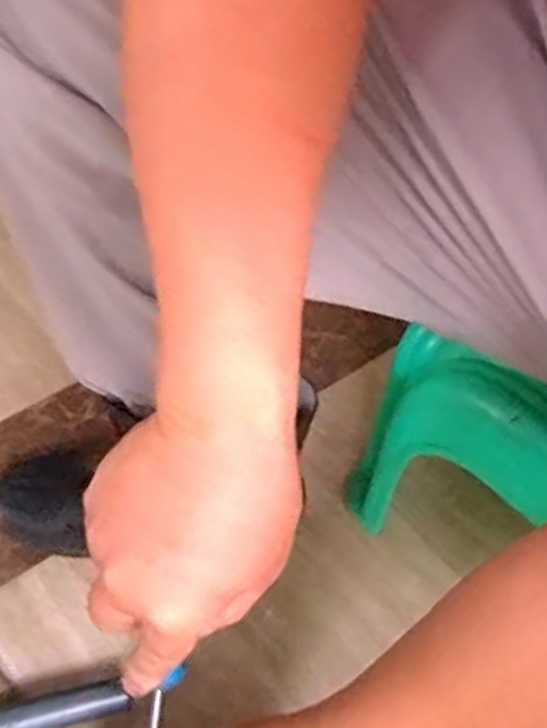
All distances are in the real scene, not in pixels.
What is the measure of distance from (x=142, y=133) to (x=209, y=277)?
0.06 meters

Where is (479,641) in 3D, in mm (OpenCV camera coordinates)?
(79, 107, 295)

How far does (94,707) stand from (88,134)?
0.39m

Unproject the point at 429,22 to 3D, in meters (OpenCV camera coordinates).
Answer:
(0.072, -0.155, 0.369)

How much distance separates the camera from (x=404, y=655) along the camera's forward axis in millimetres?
350

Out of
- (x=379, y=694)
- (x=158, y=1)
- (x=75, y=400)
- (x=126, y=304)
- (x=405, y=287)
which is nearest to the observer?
(x=158, y=1)

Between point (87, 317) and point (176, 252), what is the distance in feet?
0.68

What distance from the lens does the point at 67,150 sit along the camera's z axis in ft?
1.29

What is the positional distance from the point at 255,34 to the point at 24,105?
0.15 m

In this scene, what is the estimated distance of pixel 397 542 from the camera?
65.0 centimetres

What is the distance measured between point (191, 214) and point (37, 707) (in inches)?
16.02

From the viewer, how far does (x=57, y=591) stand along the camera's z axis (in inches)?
24.36

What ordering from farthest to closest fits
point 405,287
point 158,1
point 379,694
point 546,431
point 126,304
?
1. point 126,304
2. point 546,431
3. point 405,287
4. point 379,694
5. point 158,1

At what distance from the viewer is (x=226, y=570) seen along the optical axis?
314mm

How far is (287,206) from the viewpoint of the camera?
0.965ft

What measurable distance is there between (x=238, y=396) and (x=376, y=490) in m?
0.35

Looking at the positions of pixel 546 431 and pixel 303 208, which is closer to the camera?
pixel 303 208

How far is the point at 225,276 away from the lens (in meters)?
0.29

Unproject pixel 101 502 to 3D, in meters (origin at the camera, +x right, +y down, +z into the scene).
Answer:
(-0.071, 0.058, 0.332)

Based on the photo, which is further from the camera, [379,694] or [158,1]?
[379,694]

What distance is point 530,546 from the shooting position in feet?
0.98

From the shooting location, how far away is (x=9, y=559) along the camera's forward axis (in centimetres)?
65.5

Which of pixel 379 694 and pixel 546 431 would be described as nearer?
pixel 379 694
